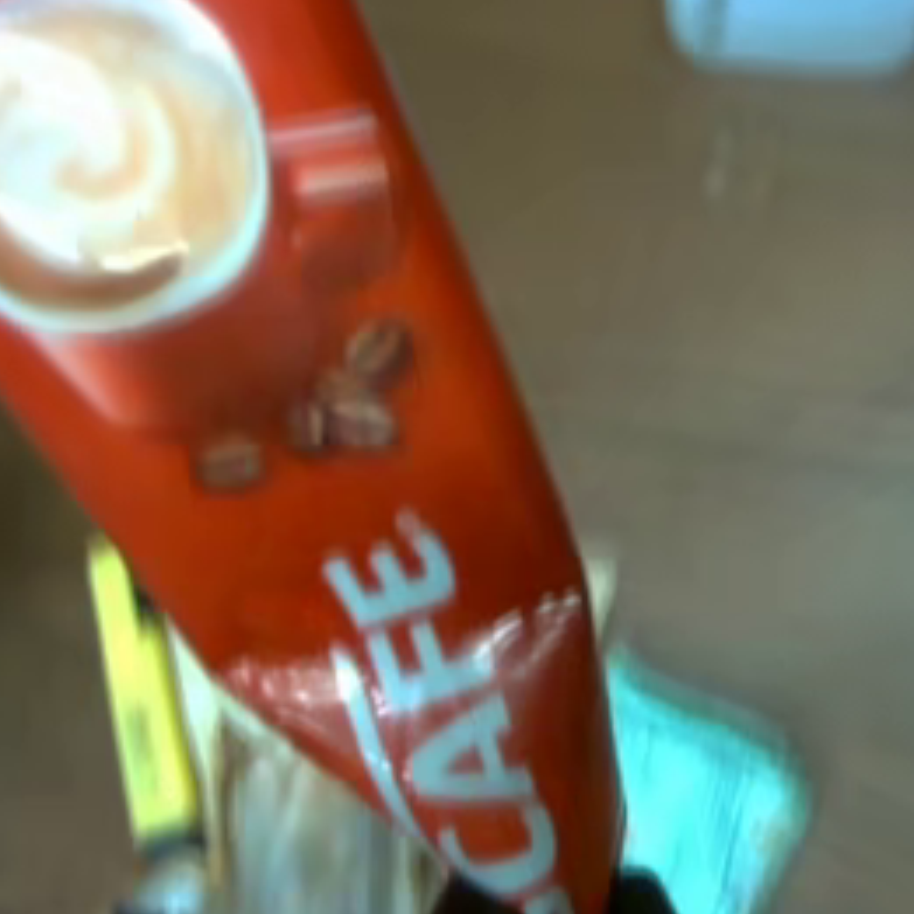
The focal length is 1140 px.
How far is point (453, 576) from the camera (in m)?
0.071
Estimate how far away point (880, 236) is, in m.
0.391
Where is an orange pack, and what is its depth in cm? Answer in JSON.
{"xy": [57, 61], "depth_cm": 5.8}
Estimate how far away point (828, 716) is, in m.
0.373
